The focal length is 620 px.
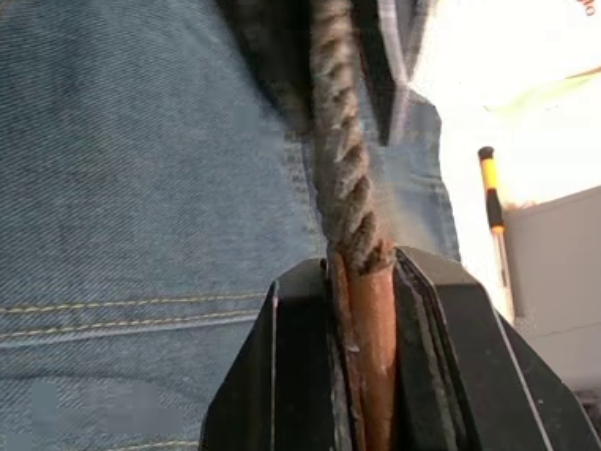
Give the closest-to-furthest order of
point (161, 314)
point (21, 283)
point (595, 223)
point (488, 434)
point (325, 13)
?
point (488, 434) → point (325, 13) → point (21, 283) → point (161, 314) → point (595, 223)

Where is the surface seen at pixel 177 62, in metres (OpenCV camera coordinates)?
(-0.047, -0.062, 0.240)

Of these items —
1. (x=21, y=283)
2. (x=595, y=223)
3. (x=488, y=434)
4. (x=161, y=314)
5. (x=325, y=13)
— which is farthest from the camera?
(x=595, y=223)

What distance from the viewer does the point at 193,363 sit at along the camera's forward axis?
0.646ft

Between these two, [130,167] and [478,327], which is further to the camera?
[130,167]

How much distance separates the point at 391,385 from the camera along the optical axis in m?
0.064

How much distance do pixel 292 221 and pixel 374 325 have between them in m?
0.210

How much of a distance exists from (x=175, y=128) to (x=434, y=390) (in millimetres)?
182

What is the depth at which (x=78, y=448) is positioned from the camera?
154 millimetres

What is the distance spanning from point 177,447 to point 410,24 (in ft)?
0.474

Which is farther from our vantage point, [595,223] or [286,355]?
[595,223]

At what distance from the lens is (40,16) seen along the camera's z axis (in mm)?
186

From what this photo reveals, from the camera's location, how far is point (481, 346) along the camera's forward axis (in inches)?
2.55

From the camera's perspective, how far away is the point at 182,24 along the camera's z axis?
9.80 inches

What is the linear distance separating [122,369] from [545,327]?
448 mm

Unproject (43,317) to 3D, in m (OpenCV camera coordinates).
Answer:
(-0.065, 0.023, 0.157)

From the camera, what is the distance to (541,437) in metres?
0.057

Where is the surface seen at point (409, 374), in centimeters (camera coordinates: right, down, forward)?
(1.1, 1.5, 6.3)

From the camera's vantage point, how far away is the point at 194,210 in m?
0.220

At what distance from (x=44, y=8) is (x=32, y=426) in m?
0.121

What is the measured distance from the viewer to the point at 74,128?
0.607 feet
